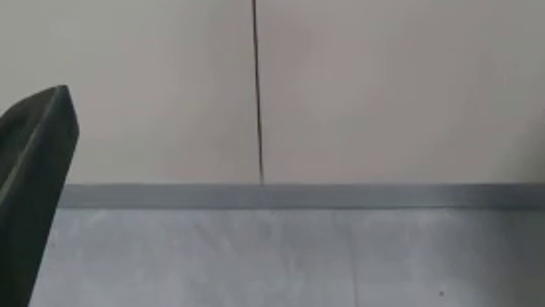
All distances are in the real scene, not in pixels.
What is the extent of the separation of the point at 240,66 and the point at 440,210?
0.43m

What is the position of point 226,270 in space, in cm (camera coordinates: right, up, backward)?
(-6.6, -16.5, -91.7)

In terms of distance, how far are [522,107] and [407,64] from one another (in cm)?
16.0

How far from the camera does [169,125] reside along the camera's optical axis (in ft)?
2.60

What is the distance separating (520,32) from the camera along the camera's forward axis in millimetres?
686

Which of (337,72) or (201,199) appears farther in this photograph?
(201,199)

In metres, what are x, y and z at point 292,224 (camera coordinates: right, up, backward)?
(0.029, -0.107, -0.975)

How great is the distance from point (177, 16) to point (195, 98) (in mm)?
116

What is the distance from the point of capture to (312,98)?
2.489 feet

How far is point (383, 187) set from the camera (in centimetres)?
95.9

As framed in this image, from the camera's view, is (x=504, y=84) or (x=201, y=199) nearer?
(x=504, y=84)

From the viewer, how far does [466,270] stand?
90.3cm

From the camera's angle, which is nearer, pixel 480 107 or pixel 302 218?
pixel 480 107

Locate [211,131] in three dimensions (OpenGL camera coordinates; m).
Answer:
(-0.078, 0.028, -0.801)

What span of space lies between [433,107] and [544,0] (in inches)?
6.88

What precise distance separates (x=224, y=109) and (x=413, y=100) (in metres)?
0.22

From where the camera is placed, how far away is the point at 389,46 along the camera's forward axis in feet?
2.30

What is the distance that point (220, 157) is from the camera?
2.739 ft

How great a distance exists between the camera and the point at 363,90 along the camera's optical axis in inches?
29.41

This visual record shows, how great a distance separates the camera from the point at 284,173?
2.807 feet

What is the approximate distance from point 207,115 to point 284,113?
94 millimetres
